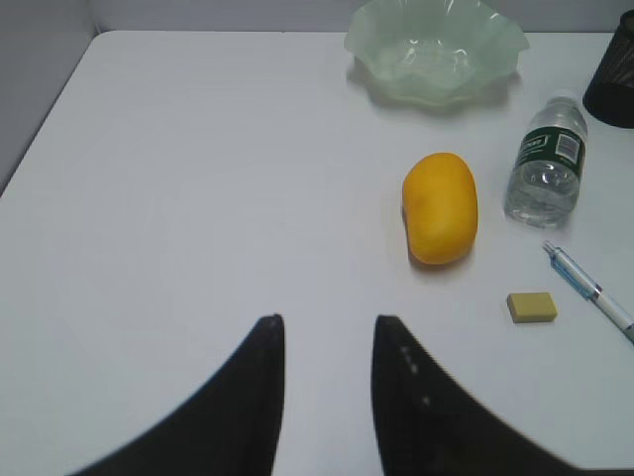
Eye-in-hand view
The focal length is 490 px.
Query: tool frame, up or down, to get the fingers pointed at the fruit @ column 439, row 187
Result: down
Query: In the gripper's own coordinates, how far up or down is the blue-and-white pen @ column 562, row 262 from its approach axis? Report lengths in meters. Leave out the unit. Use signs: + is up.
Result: -0.107
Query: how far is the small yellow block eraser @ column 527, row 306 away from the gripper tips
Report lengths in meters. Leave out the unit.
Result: 0.313
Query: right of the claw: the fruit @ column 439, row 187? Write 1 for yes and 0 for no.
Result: 1
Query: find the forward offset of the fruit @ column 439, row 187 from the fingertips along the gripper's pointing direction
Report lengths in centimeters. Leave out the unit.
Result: 29.6
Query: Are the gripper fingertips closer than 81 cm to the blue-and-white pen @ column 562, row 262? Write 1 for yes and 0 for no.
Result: 1
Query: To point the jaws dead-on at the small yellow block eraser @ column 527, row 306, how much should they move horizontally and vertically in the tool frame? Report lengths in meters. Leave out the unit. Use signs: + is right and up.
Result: (0.161, -0.125)
